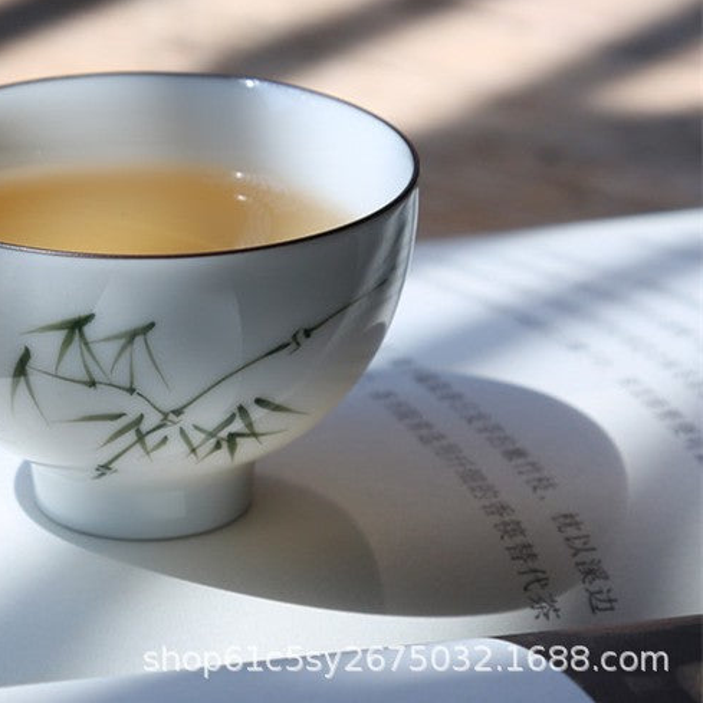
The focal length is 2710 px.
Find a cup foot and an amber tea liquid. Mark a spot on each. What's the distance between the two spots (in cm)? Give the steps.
Cup foot: pixel (141, 503), depth ≈ 37.0 cm
Amber tea liquid: pixel (128, 209), depth ≈ 38.9 cm
Difference in the image plane ≈ 4.0 cm
Depth difference = 38.9 - 37.0 = 1.9 cm
Distance = √(difference in the image plane² + depth difference²) = √(4.0² + 1.9²) = 4.4 cm
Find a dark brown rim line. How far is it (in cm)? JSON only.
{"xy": [140, 256], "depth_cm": 34.0}
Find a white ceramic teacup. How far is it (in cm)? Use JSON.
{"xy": [145, 328], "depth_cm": 34.4}
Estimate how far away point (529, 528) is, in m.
0.373
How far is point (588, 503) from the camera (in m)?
0.379
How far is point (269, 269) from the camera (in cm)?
34.4
